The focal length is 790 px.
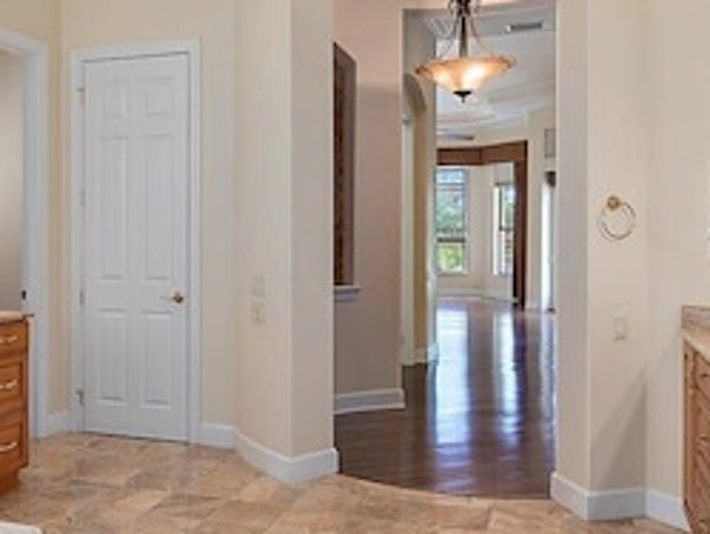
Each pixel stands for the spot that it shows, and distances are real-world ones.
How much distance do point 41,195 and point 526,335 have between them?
22.7 feet

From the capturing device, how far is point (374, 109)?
642 cm

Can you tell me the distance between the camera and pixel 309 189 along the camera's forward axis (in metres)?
4.30

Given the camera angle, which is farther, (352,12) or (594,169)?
(352,12)

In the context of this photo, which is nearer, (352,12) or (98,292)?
(98,292)

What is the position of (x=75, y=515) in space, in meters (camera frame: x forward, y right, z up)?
(3.56, -1.33, -1.17)

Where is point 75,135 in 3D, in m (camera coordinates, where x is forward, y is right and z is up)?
(4.98, -1.86, 0.86)

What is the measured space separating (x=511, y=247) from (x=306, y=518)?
11453 mm

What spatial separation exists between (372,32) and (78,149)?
2.65 m

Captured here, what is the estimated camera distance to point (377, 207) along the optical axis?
6427 mm

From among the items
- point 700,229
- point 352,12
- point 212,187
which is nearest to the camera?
point 700,229

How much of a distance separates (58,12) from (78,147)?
90cm

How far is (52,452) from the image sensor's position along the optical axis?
4551 millimetres

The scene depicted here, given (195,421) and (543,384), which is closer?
(195,421)

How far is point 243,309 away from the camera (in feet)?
15.1

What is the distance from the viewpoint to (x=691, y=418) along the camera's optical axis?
3.40 meters

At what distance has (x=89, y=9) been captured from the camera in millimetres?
4985

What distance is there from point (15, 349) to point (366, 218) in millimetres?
3182

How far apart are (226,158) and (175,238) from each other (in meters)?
0.60

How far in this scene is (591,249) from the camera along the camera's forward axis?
3.83 metres

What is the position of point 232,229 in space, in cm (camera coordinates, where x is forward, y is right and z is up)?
(477, -78, 23)

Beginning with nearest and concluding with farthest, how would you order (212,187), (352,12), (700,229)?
(700,229) < (212,187) < (352,12)

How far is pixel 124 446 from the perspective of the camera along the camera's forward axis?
472 cm
